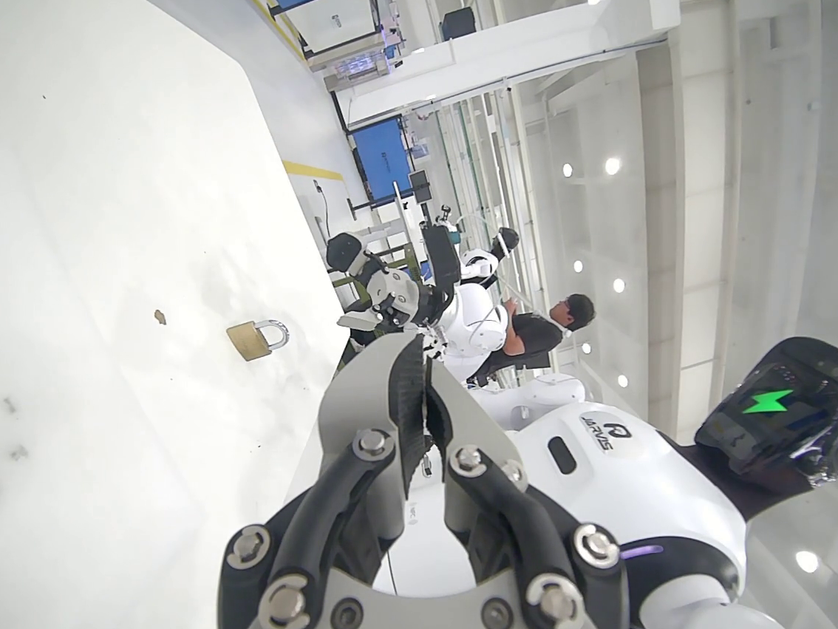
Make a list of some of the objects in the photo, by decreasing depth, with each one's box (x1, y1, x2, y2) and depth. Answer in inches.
- blue panel: [352, 118, 411, 200]; 191.8 in
- black monitor: [409, 171, 432, 203]; 185.9 in
- black monitor: [440, 7, 476, 41]; 155.8 in
- white humanoid robot: [327, 225, 518, 381]; 20.3 in
- brass padlock: [227, 319, 290, 361]; 16.1 in

